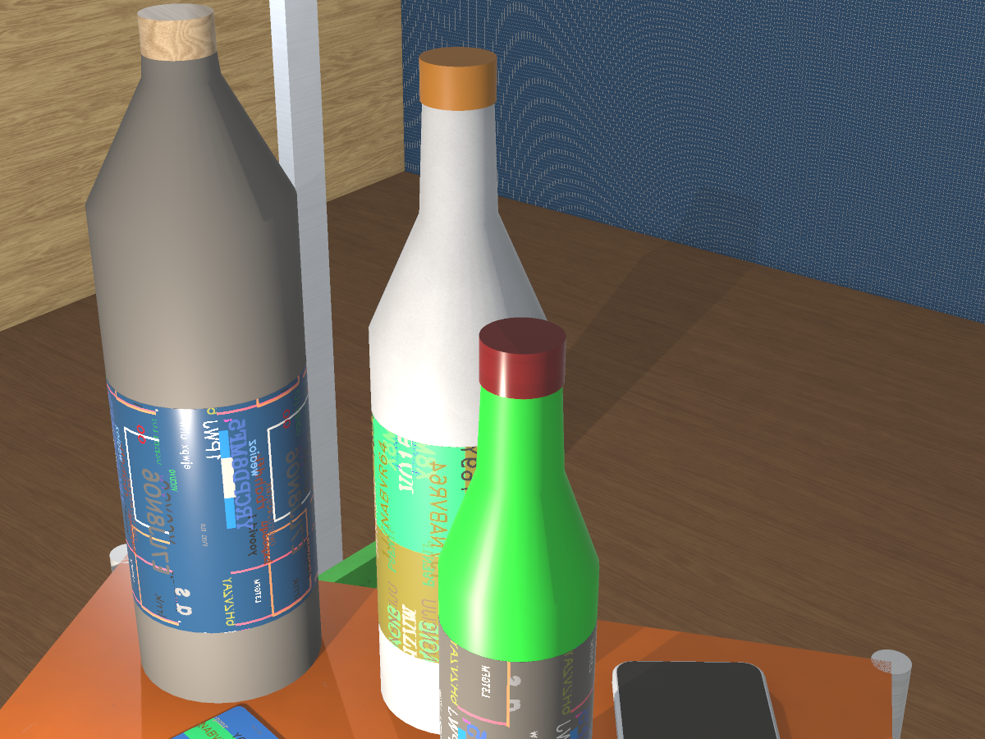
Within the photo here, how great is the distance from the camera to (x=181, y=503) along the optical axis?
0.64 meters

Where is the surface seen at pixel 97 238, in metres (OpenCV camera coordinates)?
(-0.161, -0.053, 0.605)

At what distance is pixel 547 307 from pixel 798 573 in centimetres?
135.4

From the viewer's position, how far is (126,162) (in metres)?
0.59

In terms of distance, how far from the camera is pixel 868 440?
11.149ft

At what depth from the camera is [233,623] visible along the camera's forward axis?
2.203 ft

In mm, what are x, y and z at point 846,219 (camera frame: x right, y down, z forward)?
(985, -417, 4119)

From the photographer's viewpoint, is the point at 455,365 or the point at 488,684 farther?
the point at 455,365

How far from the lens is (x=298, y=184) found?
2.19m

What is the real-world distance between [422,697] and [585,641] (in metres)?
0.14

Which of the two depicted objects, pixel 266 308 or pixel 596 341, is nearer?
pixel 266 308

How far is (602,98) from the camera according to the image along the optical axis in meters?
4.47

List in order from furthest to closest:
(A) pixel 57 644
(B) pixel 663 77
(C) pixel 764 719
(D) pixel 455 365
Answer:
1. (B) pixel 663 77
2. (A) pixel 57 644
3. (C) pixel 764 719
4. (D) pixel 455 365

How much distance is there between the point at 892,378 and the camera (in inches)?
145.06

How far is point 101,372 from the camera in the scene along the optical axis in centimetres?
368.6

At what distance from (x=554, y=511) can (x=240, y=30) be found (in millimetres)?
3974

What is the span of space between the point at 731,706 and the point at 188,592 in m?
0.25
